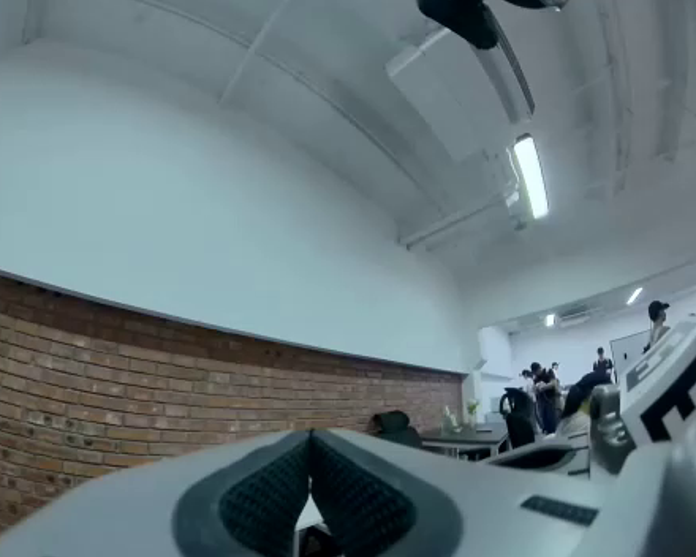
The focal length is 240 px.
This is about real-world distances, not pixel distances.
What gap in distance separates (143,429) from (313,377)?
97.1cm

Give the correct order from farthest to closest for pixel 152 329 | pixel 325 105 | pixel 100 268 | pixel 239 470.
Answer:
pixel 325 105, pixel 152 329, pixel 100 268, pixel 239 470

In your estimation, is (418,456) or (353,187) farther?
(353,187)

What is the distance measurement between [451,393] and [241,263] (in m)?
3.007

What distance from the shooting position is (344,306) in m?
1.611

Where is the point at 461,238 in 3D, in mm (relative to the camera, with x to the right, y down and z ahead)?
(1541, -569, 3224)

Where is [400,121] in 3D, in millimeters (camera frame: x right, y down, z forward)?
(486, -1361, 1946)

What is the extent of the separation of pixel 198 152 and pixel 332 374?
5.308ft

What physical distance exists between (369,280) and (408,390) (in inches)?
43.83

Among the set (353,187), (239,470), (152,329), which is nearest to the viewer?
(239,470)

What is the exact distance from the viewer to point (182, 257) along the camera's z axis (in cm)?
91.5

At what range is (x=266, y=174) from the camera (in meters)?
1.518

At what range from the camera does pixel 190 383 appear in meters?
0.851

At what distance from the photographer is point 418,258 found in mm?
2941

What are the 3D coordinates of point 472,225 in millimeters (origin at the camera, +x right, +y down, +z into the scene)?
(1619, -711, 3050)

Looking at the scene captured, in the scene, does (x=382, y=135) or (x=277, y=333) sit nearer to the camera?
(x=277, y=333)

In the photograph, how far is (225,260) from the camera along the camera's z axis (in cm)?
107.5

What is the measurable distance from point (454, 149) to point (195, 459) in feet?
6.818

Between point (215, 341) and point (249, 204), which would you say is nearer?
point (215, 341)

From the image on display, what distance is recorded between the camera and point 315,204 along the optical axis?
5.886 ft

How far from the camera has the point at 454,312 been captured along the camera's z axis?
3393 millimetres

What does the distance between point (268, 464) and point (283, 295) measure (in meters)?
1.248

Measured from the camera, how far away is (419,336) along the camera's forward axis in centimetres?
232.7
